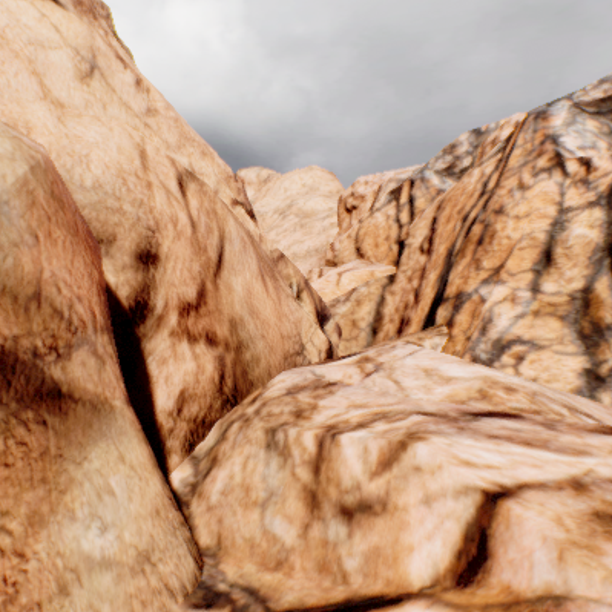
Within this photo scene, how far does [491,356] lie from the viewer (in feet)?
45.5

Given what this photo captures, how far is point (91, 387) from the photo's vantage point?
4.35 meters

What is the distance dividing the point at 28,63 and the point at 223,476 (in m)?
6.65

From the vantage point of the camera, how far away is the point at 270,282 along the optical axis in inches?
369

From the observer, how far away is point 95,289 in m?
4.62

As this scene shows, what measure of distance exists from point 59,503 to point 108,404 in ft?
3.28

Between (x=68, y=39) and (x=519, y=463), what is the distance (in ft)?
30.8

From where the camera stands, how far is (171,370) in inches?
253

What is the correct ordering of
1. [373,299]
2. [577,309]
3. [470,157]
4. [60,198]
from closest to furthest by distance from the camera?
[60,198]
[577,309]
[373,299]
[470,157]

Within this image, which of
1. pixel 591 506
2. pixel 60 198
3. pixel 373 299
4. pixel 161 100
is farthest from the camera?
pixel 373 299

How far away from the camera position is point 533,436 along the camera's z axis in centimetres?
413

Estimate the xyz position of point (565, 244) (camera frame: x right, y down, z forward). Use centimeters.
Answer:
(690, -169, 1424)

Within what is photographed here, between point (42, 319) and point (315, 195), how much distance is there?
149ft

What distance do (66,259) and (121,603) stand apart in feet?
9.44

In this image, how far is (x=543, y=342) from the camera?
1333 cm

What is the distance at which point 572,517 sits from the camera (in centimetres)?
311

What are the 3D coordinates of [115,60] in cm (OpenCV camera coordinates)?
(-392, -504, 954)

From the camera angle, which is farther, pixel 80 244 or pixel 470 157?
pixel 470 157

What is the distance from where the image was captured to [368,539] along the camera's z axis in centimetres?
381

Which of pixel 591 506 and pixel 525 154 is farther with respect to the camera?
pixel 525 154

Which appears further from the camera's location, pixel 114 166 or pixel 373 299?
pixel 373 299

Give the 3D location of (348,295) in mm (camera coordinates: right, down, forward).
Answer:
(2059, -598, 25940)

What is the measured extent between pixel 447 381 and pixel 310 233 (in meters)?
36.9
